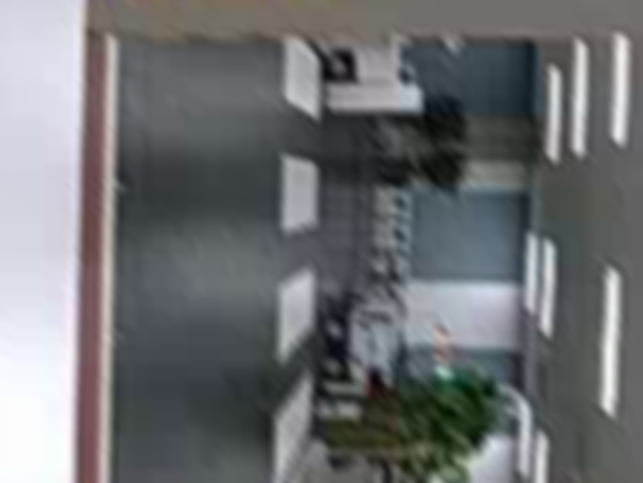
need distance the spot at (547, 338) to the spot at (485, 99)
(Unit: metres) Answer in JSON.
{"value_m": 2.95}

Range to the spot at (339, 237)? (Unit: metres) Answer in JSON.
{"value_m": 10.19}

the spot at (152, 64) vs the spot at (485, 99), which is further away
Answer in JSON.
{"value": "spot at (485, 99)"}

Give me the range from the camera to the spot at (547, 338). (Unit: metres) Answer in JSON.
{"value_m": 11.07}

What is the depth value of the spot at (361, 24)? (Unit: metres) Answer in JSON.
{"value_m": 2.59}

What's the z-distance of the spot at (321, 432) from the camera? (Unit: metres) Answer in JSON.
{"value_m": 8.84}

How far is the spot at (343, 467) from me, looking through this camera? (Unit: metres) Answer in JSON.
{"value_m": 9.60}

